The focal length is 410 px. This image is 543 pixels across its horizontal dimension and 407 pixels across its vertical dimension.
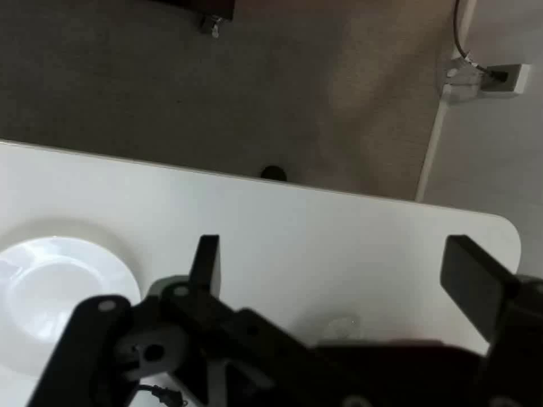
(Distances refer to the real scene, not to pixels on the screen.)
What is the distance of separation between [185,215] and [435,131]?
4.146 ft

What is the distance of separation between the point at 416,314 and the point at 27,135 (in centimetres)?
105.6

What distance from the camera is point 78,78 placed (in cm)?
110.7

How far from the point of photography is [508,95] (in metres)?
1.225

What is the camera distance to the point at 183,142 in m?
1.243

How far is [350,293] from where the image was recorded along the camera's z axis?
1.885ft

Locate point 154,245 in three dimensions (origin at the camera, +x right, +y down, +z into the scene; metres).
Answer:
(-0.135, 0.048, 0.469)

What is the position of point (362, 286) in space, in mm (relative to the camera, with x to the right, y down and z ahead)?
(126, 115, 579)

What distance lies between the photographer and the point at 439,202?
4.746 feet

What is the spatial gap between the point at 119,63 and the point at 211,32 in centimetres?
27.6

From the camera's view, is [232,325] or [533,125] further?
[533,125]

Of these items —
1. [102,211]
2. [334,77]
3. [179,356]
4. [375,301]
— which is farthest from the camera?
[334,77]

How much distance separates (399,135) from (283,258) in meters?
1.086

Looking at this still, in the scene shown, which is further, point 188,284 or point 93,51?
point 93,51

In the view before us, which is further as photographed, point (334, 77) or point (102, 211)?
point (334, 77)

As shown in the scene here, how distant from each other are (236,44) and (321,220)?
867 mm

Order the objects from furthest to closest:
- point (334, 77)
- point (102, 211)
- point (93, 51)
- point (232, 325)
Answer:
1. point (334, 77)
2. point (93, 51)
3. point (102, 211)
4. point (232, 325)

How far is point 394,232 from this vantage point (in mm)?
574

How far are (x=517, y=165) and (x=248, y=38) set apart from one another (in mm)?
840

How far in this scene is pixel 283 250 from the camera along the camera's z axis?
52.5 centimetres

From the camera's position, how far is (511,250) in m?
0.654

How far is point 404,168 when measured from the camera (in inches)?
59.68

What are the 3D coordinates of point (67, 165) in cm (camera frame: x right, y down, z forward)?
(-21.2, -4.0, 42.1)
